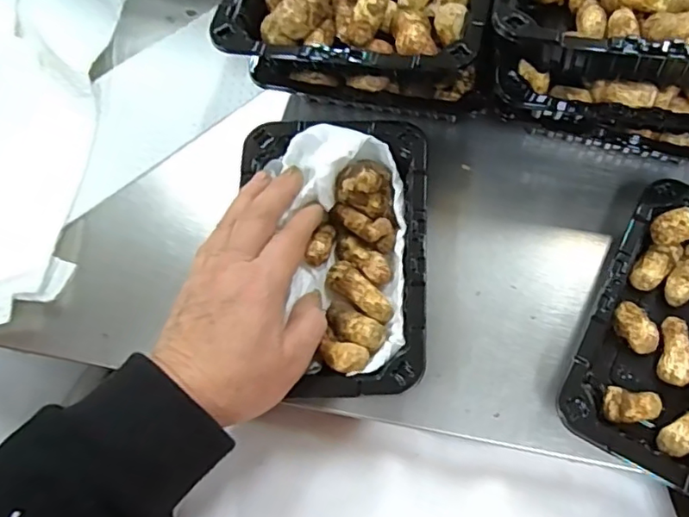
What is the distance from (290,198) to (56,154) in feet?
0.672

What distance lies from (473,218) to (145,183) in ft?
0.832

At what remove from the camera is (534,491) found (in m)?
0.365

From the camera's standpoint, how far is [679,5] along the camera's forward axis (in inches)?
11.86

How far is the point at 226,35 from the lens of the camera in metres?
0.412

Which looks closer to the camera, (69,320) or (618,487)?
(618,487)

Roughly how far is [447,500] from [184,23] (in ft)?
1.460

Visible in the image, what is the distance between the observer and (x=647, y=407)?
32.3 cm

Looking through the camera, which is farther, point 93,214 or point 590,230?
point 93,214

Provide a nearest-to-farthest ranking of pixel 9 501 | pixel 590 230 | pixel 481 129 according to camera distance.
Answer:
pixel 9 501, pixel 590 230, pixel 481 129

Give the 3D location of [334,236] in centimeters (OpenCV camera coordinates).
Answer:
(-0.4, -1.6, 40.0)

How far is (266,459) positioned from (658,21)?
14.85 inches

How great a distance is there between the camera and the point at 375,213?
0.388 m

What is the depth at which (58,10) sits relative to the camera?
518 millimetres

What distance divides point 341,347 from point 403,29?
0.219 meters

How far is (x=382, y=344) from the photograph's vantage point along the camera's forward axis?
1.174ft

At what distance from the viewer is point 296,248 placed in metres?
0.354

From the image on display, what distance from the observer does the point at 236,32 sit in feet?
1.349

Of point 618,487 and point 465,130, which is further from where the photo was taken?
point 465,130

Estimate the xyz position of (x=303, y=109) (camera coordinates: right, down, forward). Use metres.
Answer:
(-0.029, -0.124, 0.474)

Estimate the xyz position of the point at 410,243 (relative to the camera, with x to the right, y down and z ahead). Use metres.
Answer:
(0.045, -0.010, 0.366)

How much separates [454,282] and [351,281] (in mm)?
74

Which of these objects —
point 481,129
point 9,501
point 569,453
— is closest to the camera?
point 9,501
